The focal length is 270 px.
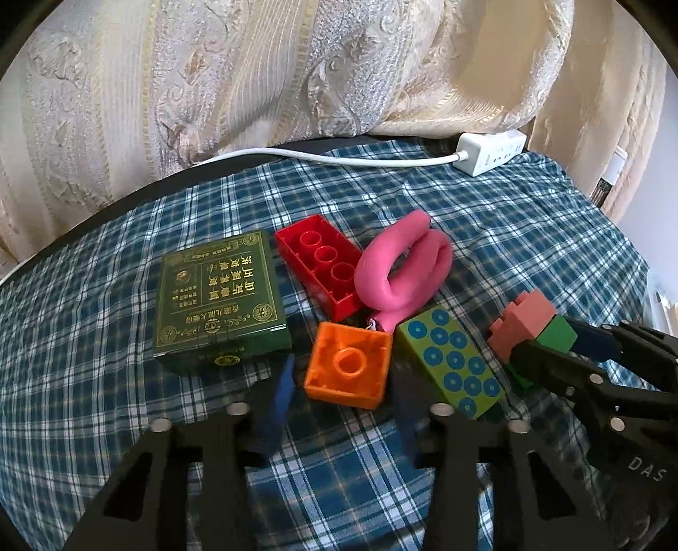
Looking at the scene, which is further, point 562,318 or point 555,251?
point 555,251

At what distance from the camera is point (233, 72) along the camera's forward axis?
0.602 ft

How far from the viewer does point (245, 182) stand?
0.783ft

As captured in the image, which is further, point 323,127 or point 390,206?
point 323,127

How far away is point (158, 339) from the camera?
9.9 cm

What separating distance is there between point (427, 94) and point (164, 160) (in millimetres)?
323

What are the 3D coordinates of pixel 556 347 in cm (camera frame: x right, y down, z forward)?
(10.9, 3.5, 9.7)

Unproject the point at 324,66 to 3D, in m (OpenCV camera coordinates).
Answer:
(-0.013, -0.187, 0.184)

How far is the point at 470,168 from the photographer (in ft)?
0.83

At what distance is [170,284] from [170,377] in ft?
0.17

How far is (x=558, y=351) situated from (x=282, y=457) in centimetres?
13.6

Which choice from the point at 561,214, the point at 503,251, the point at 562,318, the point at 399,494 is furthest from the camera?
the point at 561,214

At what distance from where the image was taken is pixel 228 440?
0.196 feet

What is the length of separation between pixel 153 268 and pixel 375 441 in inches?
7.34

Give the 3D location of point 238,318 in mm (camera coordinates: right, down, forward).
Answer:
(-44, 18, 109)

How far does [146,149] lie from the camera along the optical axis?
8.10 inches

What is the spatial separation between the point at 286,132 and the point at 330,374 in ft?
0.87

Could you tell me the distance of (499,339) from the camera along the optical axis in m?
0.12

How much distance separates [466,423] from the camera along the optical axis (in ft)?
0.22

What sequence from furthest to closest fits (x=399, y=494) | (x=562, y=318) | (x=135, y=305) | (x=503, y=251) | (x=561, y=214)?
(x=561, y=214) > (x=503, y=251) > (x=135, y=305) > (x=562, y=318) > (x=399, y=494)

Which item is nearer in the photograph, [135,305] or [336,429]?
[336,429]

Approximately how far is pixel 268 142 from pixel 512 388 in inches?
12.61

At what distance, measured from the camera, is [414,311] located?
0.437 feet
